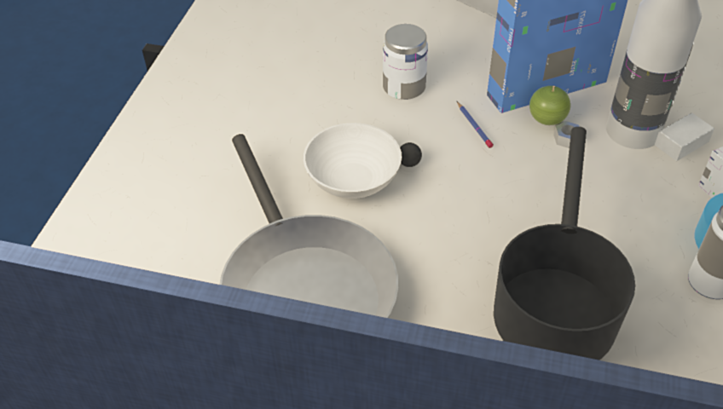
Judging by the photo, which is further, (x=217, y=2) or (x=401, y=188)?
(x=217, y=2)

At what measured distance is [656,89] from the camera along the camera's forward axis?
4.077 ft

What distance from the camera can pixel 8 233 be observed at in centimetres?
246.5

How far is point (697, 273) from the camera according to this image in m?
1.121

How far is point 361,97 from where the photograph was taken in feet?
4.694

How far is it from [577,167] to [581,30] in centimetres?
29.3

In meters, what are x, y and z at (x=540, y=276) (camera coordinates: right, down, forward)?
(0.251, 0.101, 1.162)

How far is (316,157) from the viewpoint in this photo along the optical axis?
1.298 metres

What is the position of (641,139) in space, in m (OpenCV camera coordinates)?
(0.445, -0.104, 1.319)

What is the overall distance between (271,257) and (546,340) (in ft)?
1.329

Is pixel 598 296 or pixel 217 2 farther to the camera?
pixel 217 2

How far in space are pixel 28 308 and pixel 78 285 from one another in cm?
9.1

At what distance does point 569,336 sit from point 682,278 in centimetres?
25.9

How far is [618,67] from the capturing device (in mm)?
1475

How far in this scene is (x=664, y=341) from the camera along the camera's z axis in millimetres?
1092

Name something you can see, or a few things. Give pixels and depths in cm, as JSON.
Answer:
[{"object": "bowl", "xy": [352, 159], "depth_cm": 132.2}, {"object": "ball", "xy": [410, 154], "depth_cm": 128.7}]

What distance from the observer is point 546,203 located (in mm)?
1260

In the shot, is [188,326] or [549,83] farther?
[549,83]
